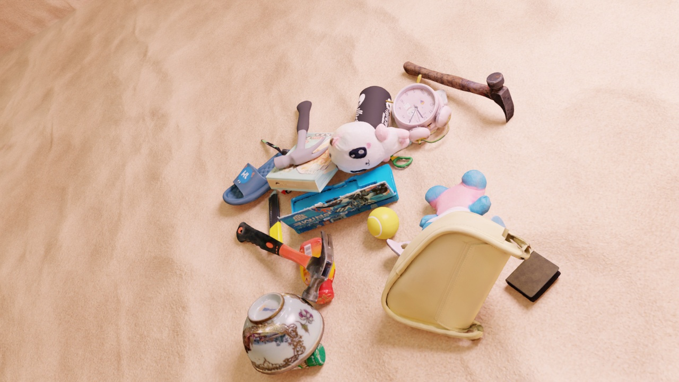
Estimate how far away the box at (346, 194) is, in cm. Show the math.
Endpoints: (282, 222), (394, 181)
True size: about 25.8 cm
Size in pixels = sqrt((394 - 282)^2 + (222 - 181)^2) = 119 px
Focal length: about 490 px
Distance = focal length * true size / size in pixels = 490 * 25.8 / 119 = 106.2 cm
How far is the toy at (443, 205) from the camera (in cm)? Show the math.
Endpoints: (386, 240), (485, 191)
True size: about 20.8 cm
Size in pixels = sqrt((485 - 386)^2 + (240 - 191)^2) = 110 px
Distance = focal length * true size / size in pixels = 490 * 20.8 / 110 = 92.7 cm
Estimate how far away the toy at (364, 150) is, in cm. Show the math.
Endpoints: (330, 157), (409, 131)
True size: about 18.1 cm
Size in pixels = sqrt((409 - 330)^2 + (157 - 131)^2) = 83 px
Distance = focal length * true size / size in pixels = 490 * 18.1 / 83 = 106.9 cm
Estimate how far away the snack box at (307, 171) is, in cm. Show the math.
Endpoints: (331, 133), (275, 189)
True size: about 18.7 cm
Size in pixels = sqrt((331 - 275)^2 + (189 - 133)^2) = 79 px
Distance = focal length * true size / size in pixels = 490 * 18.7 / 79 = 116.0 cm
